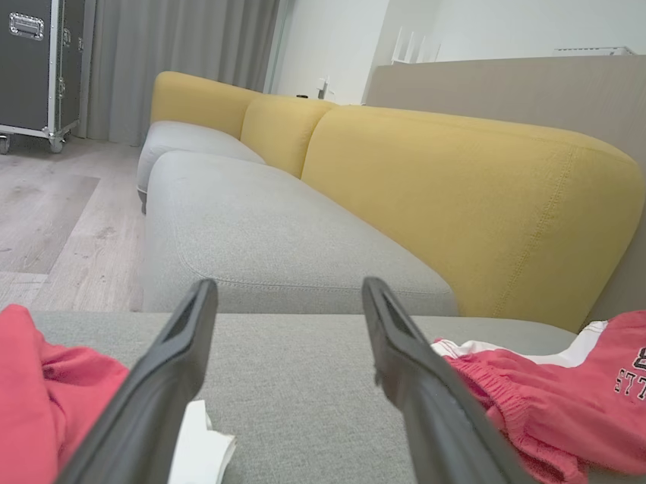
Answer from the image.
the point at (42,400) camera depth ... 6.1 in.
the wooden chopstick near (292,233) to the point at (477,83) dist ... No wooden chopstick visible.
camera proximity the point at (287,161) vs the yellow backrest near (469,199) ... The yellow backrest near (469,199).
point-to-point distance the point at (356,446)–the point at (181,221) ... 21.9 in.
